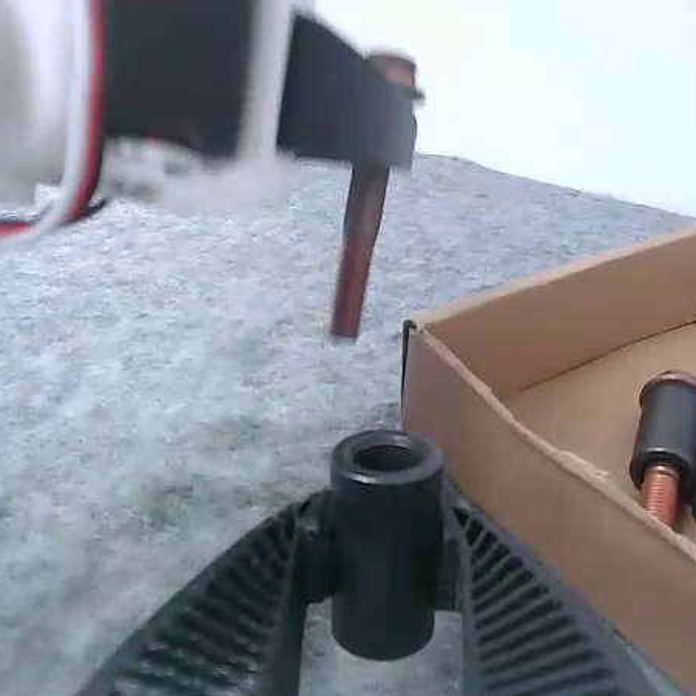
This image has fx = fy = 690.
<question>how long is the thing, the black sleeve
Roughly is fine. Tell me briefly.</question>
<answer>4 centimeters, roughly.</answer>
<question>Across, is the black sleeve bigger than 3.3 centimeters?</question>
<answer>no</answer>
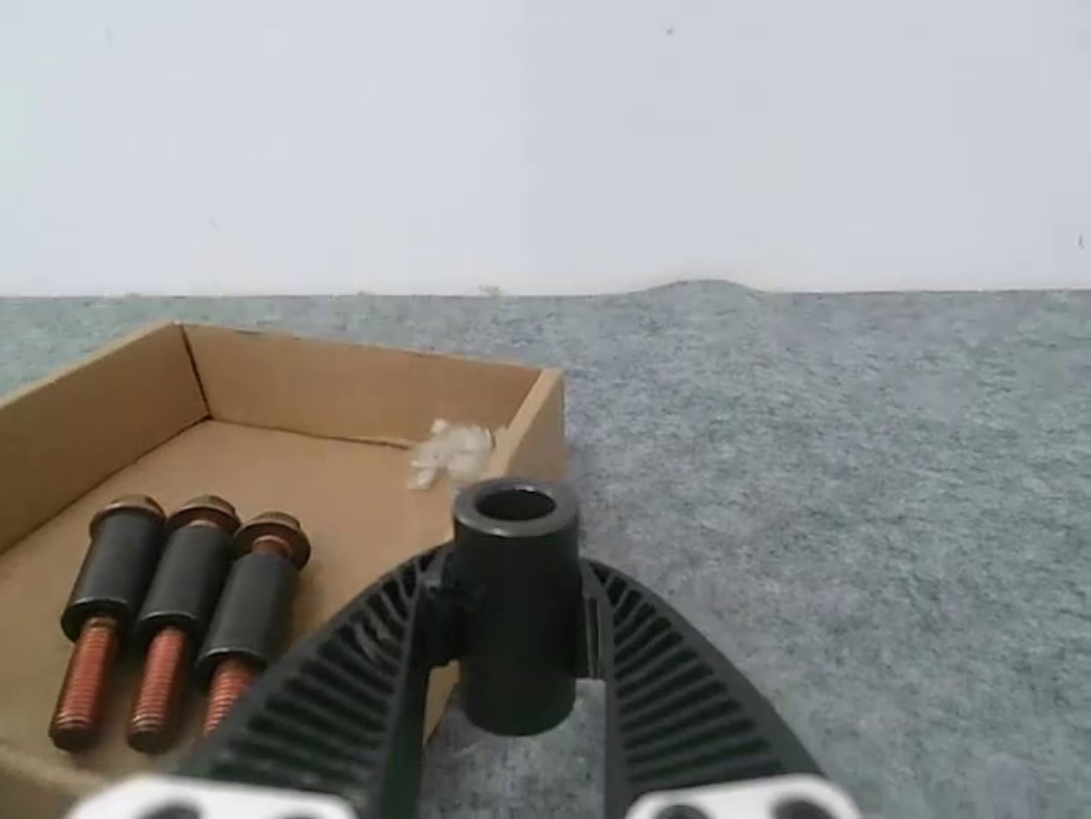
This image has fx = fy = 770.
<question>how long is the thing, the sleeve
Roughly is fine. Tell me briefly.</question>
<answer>4 centimeters, roughly.</answer>
